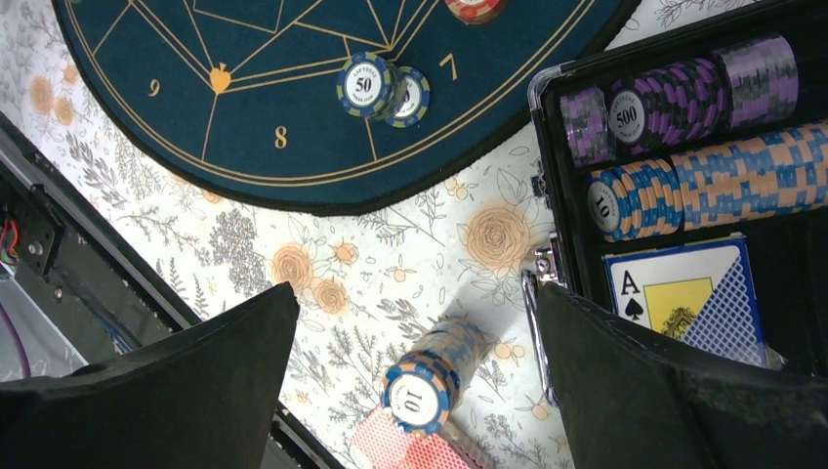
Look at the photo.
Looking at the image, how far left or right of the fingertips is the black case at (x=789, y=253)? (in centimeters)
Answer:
18.4 centimeters right
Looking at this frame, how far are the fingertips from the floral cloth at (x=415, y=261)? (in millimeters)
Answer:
~156 millimeters
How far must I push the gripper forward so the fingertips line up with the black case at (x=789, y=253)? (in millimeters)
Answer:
~45 millimeters
